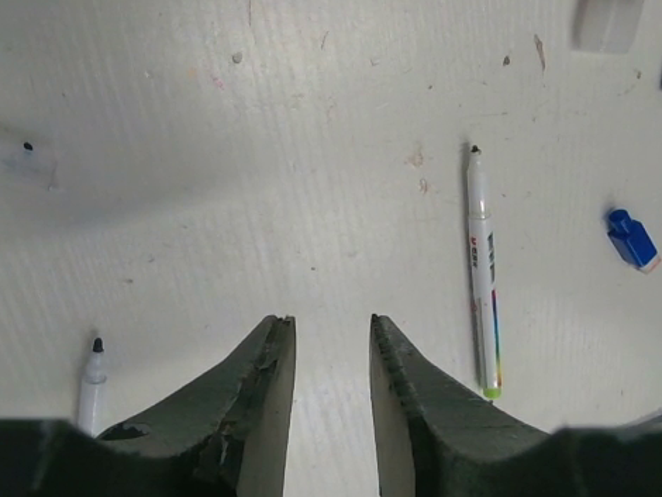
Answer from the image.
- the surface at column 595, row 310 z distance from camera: 293mm
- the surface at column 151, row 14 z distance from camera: 177mm
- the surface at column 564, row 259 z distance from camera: 274mm
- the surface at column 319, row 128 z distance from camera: 209mm
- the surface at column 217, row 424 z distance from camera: 75mm
